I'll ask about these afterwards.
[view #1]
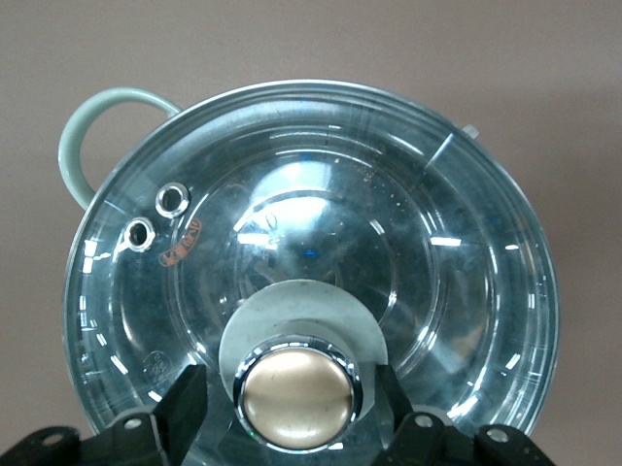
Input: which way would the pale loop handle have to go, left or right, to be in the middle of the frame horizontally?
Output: Right
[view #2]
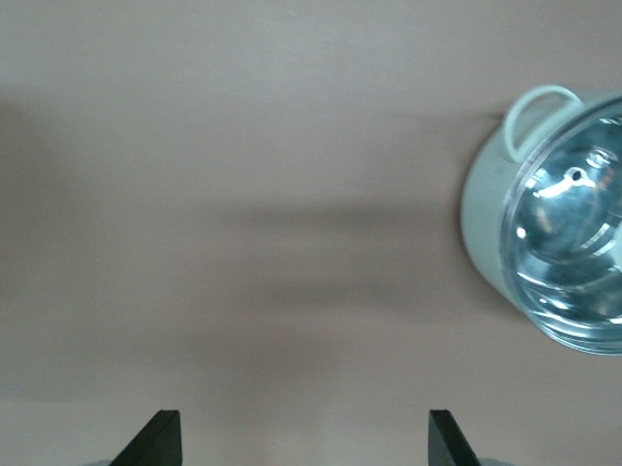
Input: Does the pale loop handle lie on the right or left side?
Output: Right
